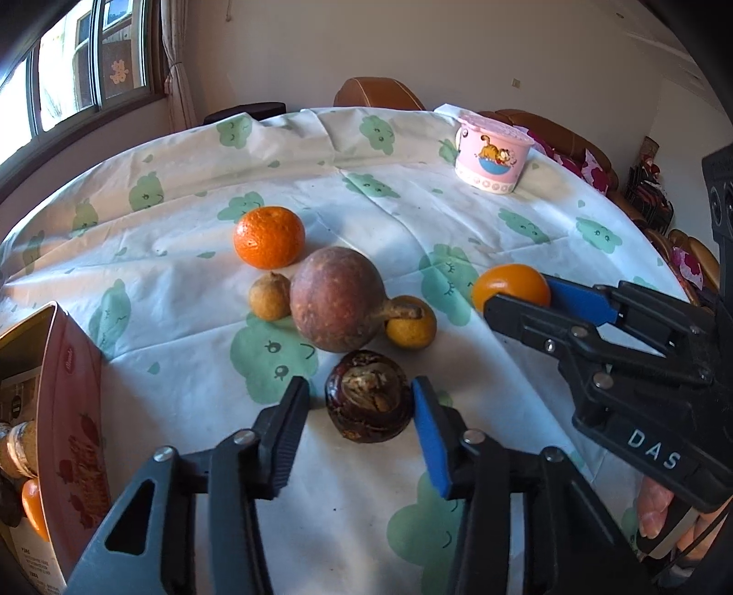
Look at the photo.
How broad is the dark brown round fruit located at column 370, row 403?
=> 3.4 cm.
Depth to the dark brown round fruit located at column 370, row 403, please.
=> 10.2 cm.
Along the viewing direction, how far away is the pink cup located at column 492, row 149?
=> 25.4 cm.
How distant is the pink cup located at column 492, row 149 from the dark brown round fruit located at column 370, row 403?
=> 30.7 cm.
